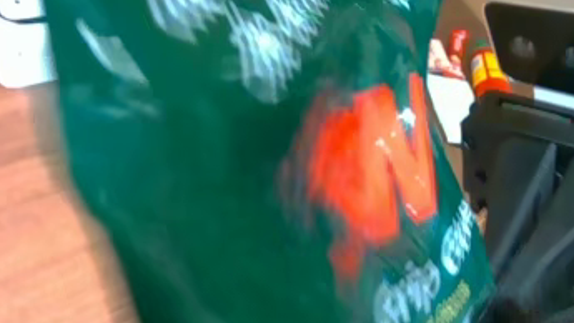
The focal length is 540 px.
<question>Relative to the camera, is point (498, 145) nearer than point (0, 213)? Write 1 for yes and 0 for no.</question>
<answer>1</answer>
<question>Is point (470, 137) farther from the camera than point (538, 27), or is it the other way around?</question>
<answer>point (470, 137)</answer>
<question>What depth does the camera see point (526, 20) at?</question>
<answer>15.7 centimeters, roughly.</answer>
